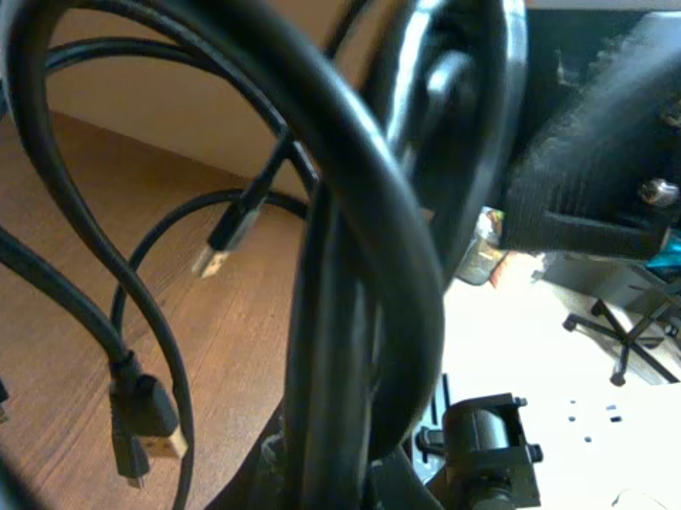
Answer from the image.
How far away does point (666,344) sit from the point where this was shot? Use meters. Just the number. Answer: 2.649
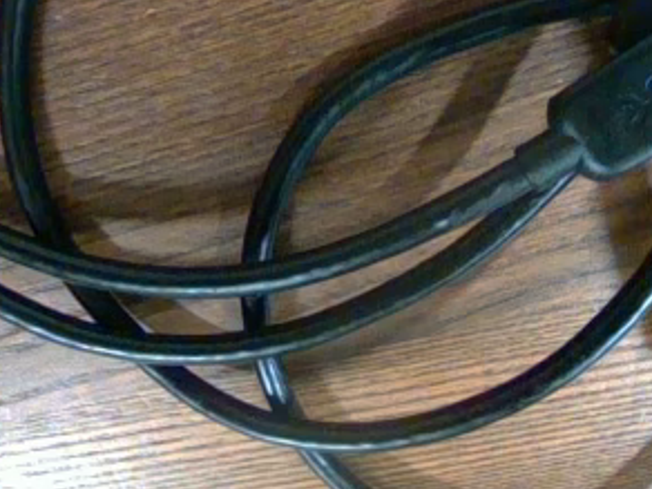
How far away does point (568,117) sit from the point where this was shot? Use meters. Just the number. Answer: 0.102
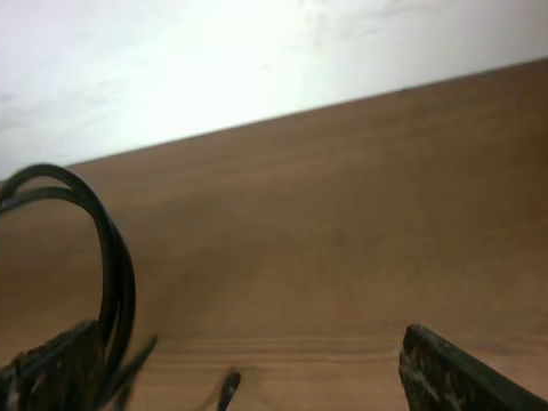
How far away does point (348,380) sit from the point where this was shot? Use meters. Just the number. Answer: 0.384
